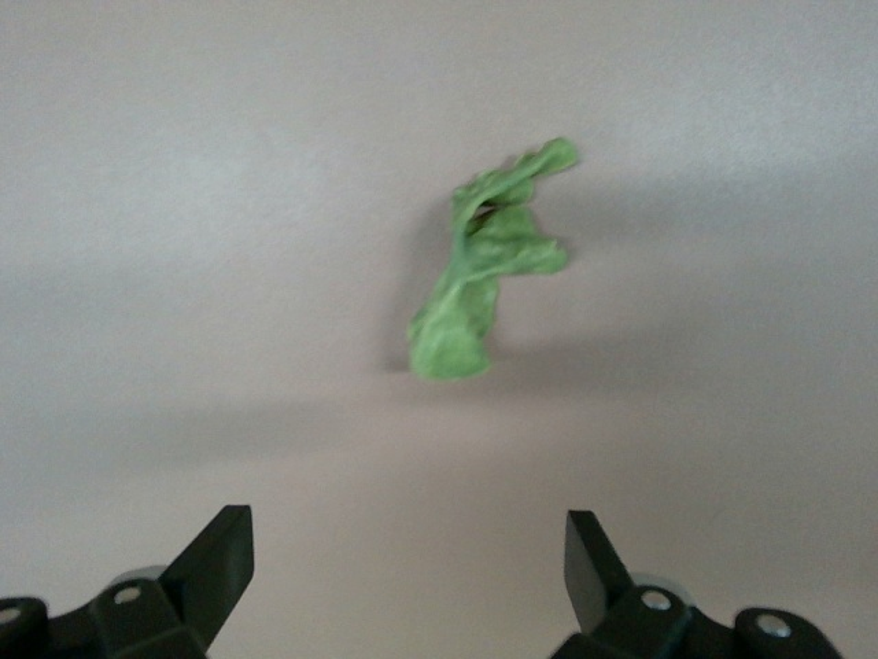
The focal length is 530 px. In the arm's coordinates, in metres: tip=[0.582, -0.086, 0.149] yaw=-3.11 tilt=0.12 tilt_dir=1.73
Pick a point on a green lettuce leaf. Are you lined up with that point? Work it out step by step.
Green lettuce leaf: at (498, 240)
Where the gripper would land: (421, 387)
Offset right in the picture ≈ 0.042 m
Offset up in the picture ≈ 0.085 m
Picture right, in the arm's axes = (cos(yaw), sin(yaw)) = (cos(-3.11), sin(-3.11)) = (-1.000, -0.032)
Picture up, in the arm's axes = (-sin(yaw), cos(yaw)) = (0.032, -1.000)
Move = offset right × picture right + offset up × picture up = 0.042 × (-1.000, -0.032) + 0.085 × (0.032, -1.000) = (-0.039, -0.086) m
New position = tip + move = (0.582, -0.086) + (-0.039, -0.086) = (0.543, -0.172) m
Length of the move = √((-0.039)² + (-0.086)²) = 0.094 m
Lined up (within 0.02 m)? 0.094 ≥ 0.02, so no
